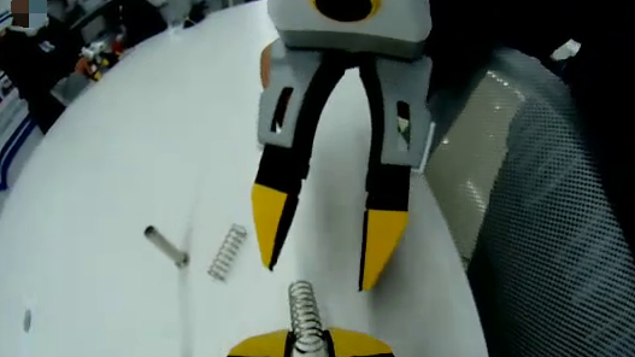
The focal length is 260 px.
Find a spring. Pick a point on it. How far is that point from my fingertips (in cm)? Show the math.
Where the fingertips would meet: pixel (309, 329), depth ≈ 11.6 cm
Spring: pixel (233, 240), depth ≈ 23.2 cm
Ahead = object depth - fingertip depth = 23.2 - 11.6 = 11.6 cm
Right of the fingertips ≈ -6.8 cm
Down from the fingertips ≈ -2.9 cm
Distance = sqrt(ahead^2 + right^2 + down^2) = sqrt(11.6^2 + (-6.8)^2 + (-2.9)^2) = 13.8 cm
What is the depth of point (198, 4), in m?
0.98
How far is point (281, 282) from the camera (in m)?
0.21
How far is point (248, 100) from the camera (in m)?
0.37
